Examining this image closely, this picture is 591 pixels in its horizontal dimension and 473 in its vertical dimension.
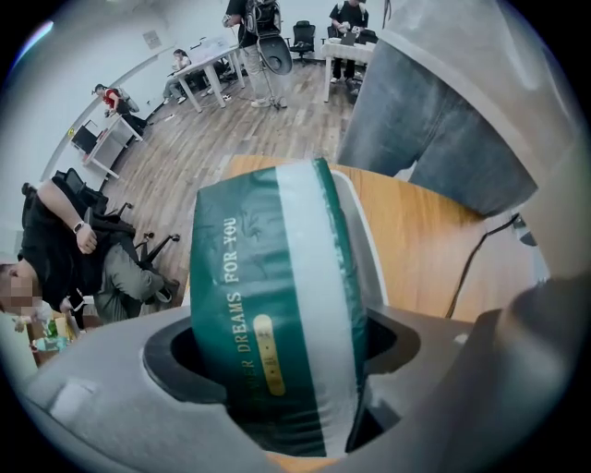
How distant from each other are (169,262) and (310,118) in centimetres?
202.4

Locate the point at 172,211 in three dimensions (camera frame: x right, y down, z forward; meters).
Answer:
(-1.136, -0.224, 1.093)

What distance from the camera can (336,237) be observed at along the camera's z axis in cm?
6.6

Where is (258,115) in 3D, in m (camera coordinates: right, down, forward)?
(-0.402, -1.469, 1.383)

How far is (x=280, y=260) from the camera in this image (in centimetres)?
6.5

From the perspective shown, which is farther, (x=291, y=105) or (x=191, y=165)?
(x=291, y=105)

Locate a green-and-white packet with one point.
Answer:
(276,304)

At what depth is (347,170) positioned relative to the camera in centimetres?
17.1

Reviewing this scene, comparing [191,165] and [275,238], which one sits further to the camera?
[191,165]

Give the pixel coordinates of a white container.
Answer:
[355, 213]

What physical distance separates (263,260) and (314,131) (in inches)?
63.19

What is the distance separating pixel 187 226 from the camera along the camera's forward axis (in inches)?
40.61

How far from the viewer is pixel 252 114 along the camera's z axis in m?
1.40

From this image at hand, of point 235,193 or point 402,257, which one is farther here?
point 402,257

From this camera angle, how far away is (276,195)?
76 mm

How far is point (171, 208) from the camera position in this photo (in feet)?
3.62

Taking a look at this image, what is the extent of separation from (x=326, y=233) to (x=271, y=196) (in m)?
0.04

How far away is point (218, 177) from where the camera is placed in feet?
3.75

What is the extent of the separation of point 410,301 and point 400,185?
0.495 ft
